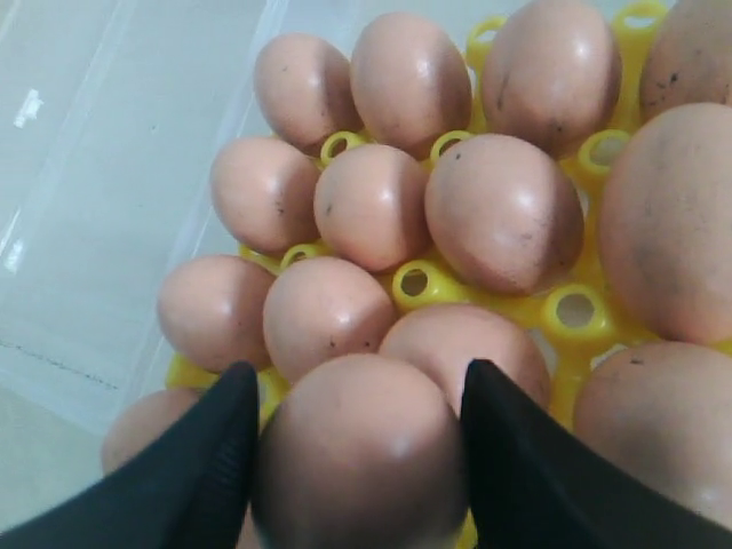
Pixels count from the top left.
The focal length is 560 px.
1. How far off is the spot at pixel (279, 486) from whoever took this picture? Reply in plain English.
Close to 95 mm.
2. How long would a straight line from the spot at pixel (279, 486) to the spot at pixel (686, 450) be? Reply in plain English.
Looks like 79 mm.
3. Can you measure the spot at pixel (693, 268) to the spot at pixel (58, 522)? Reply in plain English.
I get 124 mm.
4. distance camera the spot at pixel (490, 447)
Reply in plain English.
I'd estimate 97 mm.
